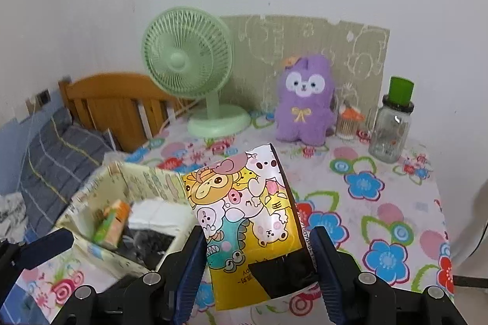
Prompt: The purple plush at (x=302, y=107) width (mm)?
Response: 129 mm

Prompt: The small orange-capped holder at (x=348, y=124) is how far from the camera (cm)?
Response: 54.4 cm

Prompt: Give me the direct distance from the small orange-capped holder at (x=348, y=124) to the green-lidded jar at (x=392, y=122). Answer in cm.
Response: 12.2 cm

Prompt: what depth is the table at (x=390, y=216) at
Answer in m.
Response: 0.371 m

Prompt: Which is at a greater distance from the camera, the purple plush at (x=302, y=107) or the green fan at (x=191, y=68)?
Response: The purple plush

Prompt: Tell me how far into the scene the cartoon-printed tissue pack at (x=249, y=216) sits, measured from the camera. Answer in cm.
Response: 10.4 cm

